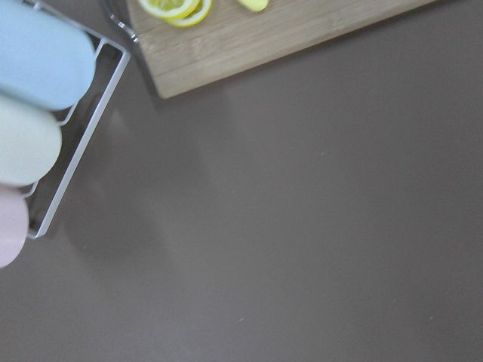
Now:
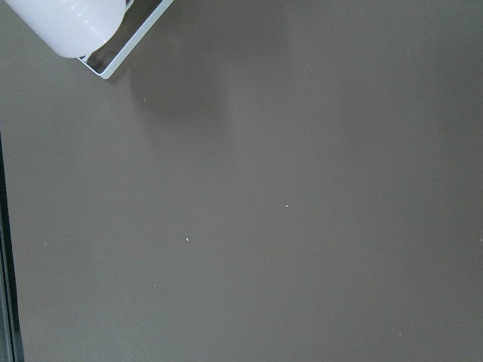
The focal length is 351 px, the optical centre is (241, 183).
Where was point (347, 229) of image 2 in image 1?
[298, 329]
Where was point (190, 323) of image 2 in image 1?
out of view
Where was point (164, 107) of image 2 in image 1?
[104, 250]
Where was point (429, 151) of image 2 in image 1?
[360, 243]
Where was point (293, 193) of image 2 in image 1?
[242, 306]
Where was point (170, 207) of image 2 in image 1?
[132, 339]
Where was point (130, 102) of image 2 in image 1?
[71, 252]
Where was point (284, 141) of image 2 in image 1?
[222, 260]
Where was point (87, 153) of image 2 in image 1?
[45, 305]
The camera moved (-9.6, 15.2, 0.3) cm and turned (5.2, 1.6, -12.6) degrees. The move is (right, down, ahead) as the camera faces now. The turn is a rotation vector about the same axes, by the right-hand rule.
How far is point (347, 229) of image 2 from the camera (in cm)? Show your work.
Same point in image 1: (298, 329)
Lens distortion: small
Without the rotation = (298, 329) rotated by (-5.2, -1.6, 12.6) degrees = (252, 376)
Shift in y = 376 - 229 = 147 px
Pixels from centre = 376 - 183 = 193 px
Depth = (focal length × move down - pixels from centre × move ahead) / shift = (351 × 15.2 - 193 × 0.3) / 147 = (5335.2 - 57.9) / 147 = 5277.3 / 147 = 35.9 cm
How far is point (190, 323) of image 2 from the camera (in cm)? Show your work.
Same point in image 1: out of view, so can't triangulate
Depth by eye ≈ 36.6 cm
